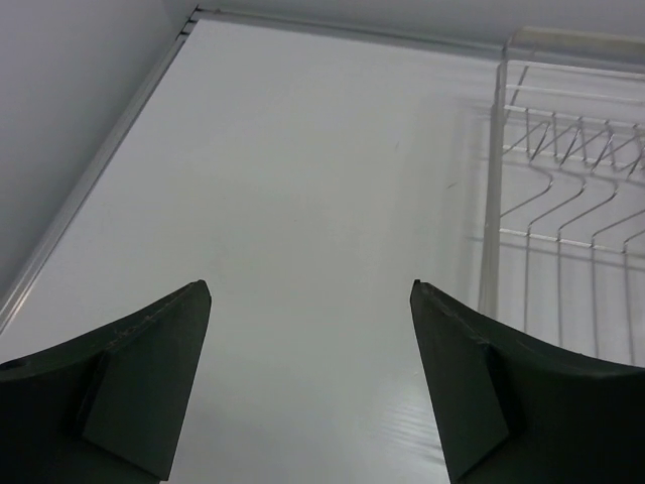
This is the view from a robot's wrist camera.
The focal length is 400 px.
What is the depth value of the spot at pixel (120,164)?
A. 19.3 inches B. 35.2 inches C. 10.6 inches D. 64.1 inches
A

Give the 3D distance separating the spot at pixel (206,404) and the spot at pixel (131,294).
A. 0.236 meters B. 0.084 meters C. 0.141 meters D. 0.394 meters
C

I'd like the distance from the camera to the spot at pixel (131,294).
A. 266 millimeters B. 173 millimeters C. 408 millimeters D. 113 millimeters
C

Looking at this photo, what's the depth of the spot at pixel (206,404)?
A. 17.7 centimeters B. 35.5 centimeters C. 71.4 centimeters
B

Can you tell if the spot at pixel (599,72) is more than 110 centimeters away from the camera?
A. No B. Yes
A

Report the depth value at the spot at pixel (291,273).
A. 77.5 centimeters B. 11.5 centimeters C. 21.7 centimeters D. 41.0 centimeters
D

